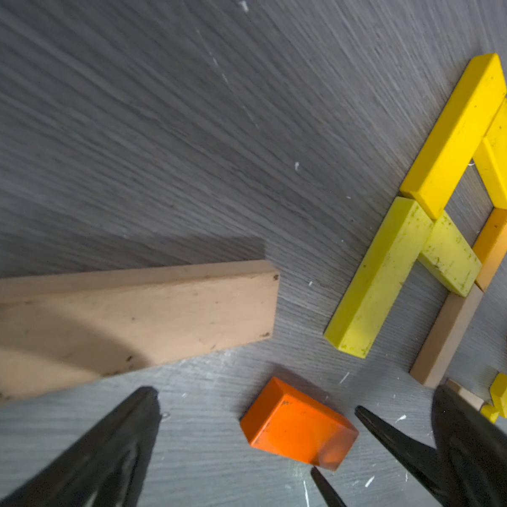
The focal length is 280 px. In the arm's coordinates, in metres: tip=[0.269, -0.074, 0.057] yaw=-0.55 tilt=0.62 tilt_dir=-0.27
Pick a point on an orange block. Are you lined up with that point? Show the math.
Orange block: at (290, 426)
Where the gripper would land if lowered straight down: (232, 336)
Error right in the picture ≈ 0.022 m
Error up in the picture ≈ -0.052 m
Picture right, in the arm's axes = (cos(yaw), sin(yaw)) = (cos(-0.55), sin(-0.55)) = (0.853, -0.523)
Picture up, in the arm's axes = (-sin(yaw), cos(yaw)) = (0.523, 0.853)
Move = error right × picture right + error up × picture up = 0.022 × (0.853, -0.523) + (-0.052) × (0.523, 0.853) = (-0.008, -0.056) m
New position = tip + move = (0.269, -0.074) + (-0.008, -0.056) = (0.261, -0.130) m
Length of the move = √((-0.008)² + (-0.056)²) = 0.057 m
Lined up (within 0.02 m)? 0.057 ≥ 0.02, so no
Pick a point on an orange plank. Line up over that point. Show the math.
Orange plank: at (504, 222)
Where the gripper would land if lowered straight down: (232, 336)
Error right in the picture ≈ 0.233 m
Error up in the picture ≈ 0.021 m
Picture right, in the arm's axes = (cos(yaw), sin(yaw)) = (cos(-0.55), sin(-0.55)) = (0.853, -0.523)
Picture up, in the arm's axes = (-sin(yaw), cos(yaw)) = (0.523, 0.853)
Move = error right × picture right + error up × picture up = 0.233 × (0.853, -0.523) + 0.021 × (0.523, 0.853) = (0.210, -0.104) m
New position = tip + move = (0.269, -0.074) + (0.210, -0.104) = (0.479, -0.178) m
Length of the move = √(0.210² + (-0.104)²) = 0.234 m
Lined up already (within 0.02 m)? 0.234 ≥ 0.02, so no
